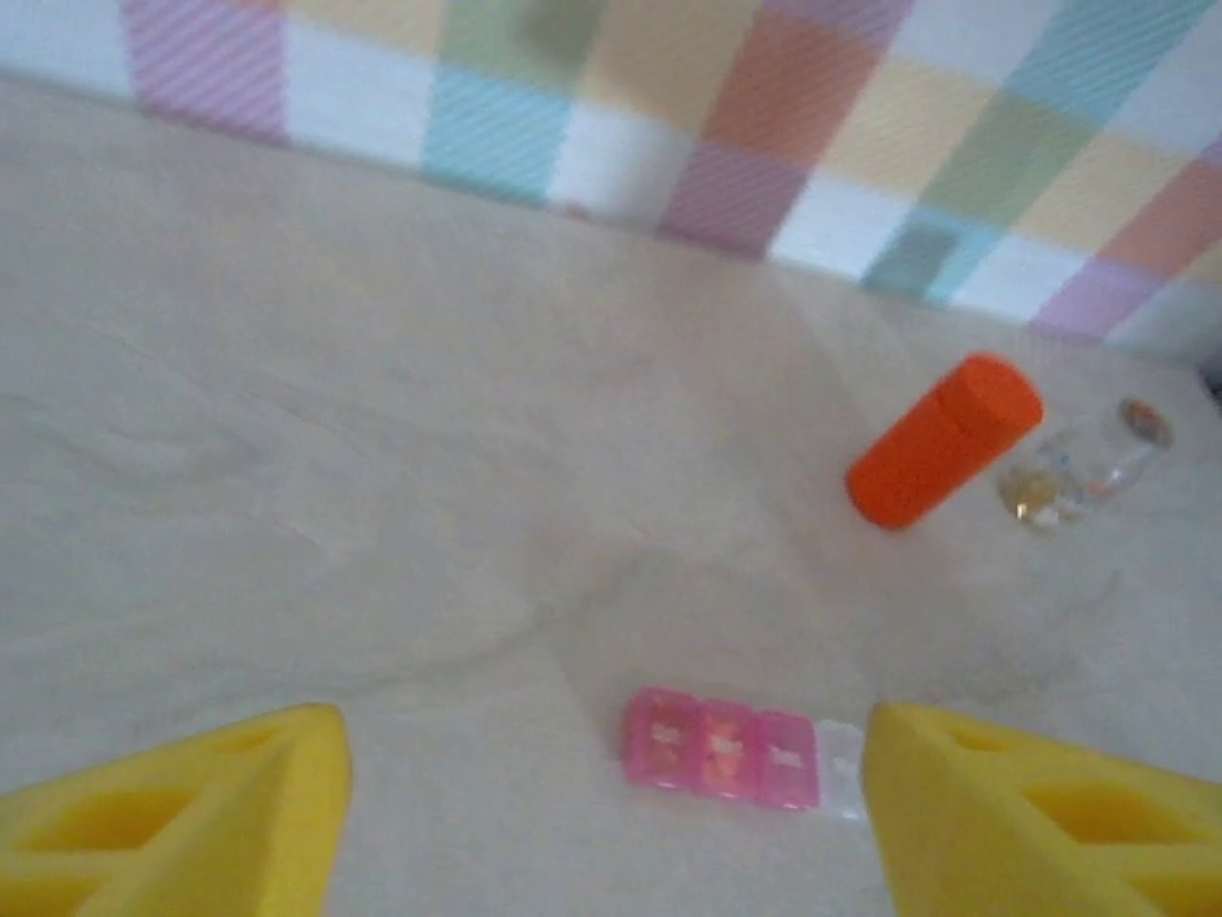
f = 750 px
Does hugging the left side of the frame give less or more clearance from the orange bottle located at (x=982, y=409) than hugging the right side?
more

If you stood opposite the camera facing the lens, which side is the orange bottle located at (x=982, y=409) on, left or right?
left

